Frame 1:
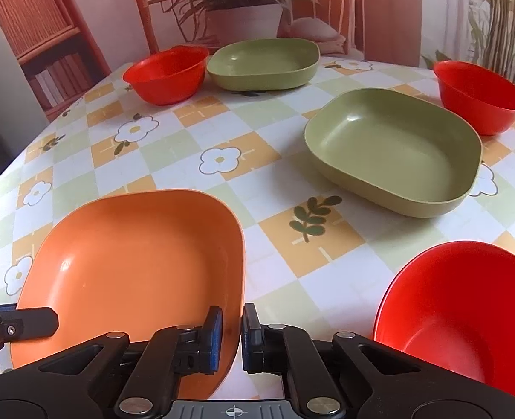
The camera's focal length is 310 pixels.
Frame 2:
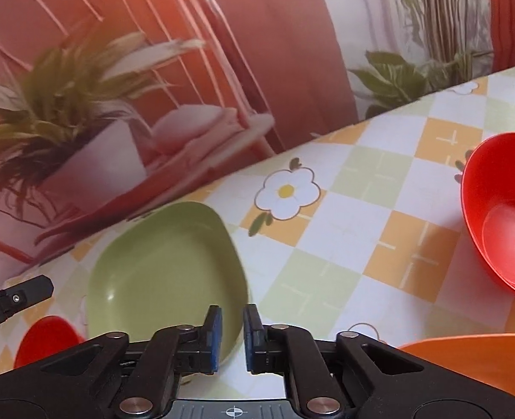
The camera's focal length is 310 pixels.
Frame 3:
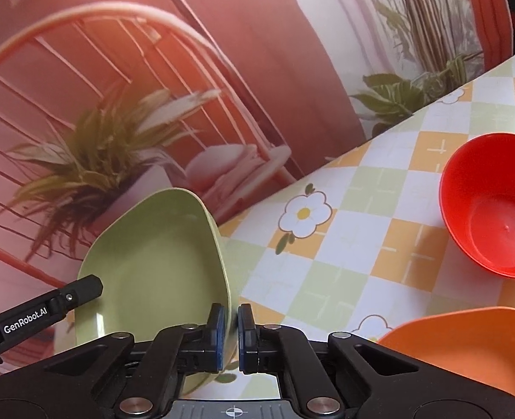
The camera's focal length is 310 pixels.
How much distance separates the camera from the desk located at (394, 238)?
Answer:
Maybe 26.2 cm.
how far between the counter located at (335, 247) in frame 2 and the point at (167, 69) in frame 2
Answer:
Close to 24.3 cm.
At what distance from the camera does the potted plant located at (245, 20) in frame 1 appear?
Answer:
The camera is 54.4 cm from the potted plant located at (245, 20) in frame 1.
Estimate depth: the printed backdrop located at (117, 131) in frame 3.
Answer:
Close to 34.5 cm.
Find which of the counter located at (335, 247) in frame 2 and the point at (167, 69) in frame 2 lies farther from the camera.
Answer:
The point at (167, 69) in frame 2, by depth.
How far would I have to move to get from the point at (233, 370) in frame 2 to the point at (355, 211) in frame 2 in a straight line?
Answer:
roughly 15.2 cm
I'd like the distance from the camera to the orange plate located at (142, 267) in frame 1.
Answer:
18.7 cm from the camera.
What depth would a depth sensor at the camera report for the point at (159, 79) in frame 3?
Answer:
Its depth is about 32.5 cm.
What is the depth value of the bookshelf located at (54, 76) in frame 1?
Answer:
Maybe 61.2 cm.
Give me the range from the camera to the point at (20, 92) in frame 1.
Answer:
97.2 cm from the camera.
